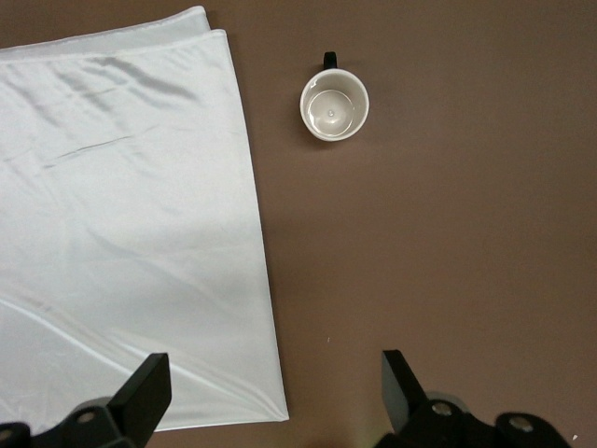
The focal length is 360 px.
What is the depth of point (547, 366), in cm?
63.3
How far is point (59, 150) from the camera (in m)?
0.59
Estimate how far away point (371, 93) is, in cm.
57.0
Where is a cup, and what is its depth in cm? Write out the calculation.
Pixel: (334, 98)
Edges: (306, 124), (357, 77)
Apparent span = √((357 − 306)² + (124 − 77)²) = 69 px
Physical span ≈ 10.3 cm
Depth = focal length × physical span / apparent span = 360 × 10.3 / 69 = 53.7 cm
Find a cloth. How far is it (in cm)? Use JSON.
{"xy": [131, 243], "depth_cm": 61.8}
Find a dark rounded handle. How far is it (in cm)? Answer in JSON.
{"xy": [330, 63], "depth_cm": 52.9}
